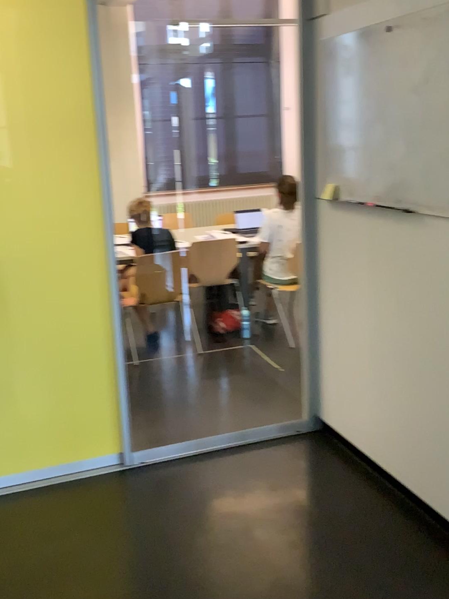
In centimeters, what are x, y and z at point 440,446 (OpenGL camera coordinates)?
(84, -57, -266)

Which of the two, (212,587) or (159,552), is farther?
(159,552)

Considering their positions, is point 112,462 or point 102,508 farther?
point 112,462

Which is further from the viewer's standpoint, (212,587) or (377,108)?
(377,108)

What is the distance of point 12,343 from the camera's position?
313 cm

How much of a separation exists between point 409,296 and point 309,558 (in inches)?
43.3

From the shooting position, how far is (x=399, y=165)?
2.63 m

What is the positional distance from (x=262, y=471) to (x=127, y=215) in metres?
2.18

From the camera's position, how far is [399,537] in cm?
275

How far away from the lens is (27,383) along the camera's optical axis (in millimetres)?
3202

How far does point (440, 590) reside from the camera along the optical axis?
244 cm

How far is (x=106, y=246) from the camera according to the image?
10.5 feet

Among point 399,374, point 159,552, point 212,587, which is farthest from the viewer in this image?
point 399,374

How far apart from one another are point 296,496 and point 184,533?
0.56 m

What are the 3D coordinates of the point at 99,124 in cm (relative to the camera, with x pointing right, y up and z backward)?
(-57, 81, -300)

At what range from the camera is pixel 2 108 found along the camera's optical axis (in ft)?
9.44

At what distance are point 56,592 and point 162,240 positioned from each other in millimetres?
2745

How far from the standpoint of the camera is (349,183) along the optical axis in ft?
9.90

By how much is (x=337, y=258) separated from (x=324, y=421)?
93cm

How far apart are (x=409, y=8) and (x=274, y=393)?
2485 mm

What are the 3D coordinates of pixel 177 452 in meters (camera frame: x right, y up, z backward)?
(-0.24, -0.78, -3.44)

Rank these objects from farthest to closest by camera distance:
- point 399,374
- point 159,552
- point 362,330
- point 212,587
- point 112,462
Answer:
1. point 112,462
2. point 362,330
3. point 399,374
4. point 159,552
5. point 212,587

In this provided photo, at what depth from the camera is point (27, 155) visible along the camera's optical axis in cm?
296
